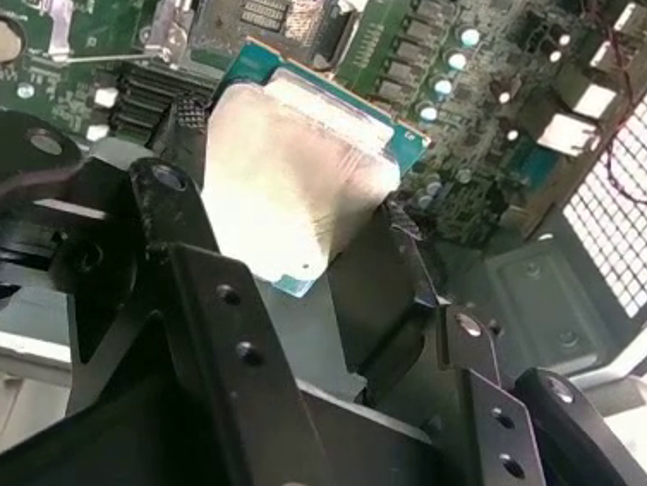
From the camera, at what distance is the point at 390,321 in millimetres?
128

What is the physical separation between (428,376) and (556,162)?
26.9cm

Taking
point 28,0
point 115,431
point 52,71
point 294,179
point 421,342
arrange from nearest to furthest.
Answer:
point 115,431
point 421,342
point 294,179
point 28,0
point 52,71

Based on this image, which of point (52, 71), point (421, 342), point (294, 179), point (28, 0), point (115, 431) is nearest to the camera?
point (115, 431)

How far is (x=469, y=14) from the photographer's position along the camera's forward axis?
317mm

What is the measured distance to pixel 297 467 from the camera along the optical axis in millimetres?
68

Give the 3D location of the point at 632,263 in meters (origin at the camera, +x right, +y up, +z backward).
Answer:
(0.124, -0.008, -0.293)

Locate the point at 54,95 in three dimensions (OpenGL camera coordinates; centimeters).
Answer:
(-13.3, 7.3, -32.1)

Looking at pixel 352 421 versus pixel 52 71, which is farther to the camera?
pixel 52 71

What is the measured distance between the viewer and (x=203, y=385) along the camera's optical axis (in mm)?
73

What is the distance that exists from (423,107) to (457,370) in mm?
249

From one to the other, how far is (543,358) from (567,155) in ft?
0.358

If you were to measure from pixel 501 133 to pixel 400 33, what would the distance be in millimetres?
77

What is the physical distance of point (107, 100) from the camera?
306 millimetres

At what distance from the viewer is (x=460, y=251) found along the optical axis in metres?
0.388

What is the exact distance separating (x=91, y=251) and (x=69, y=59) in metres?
0.236

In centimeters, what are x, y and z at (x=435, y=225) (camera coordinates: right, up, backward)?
(6.0, 1.0, -38.4)

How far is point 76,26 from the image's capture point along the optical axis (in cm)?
30.1

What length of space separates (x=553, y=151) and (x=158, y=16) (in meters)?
0.202

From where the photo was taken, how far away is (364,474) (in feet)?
0.267

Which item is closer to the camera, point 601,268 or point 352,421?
point 352,421

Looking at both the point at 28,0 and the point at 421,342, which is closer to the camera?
the point at 421,342

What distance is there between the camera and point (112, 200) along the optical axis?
106 millimetres
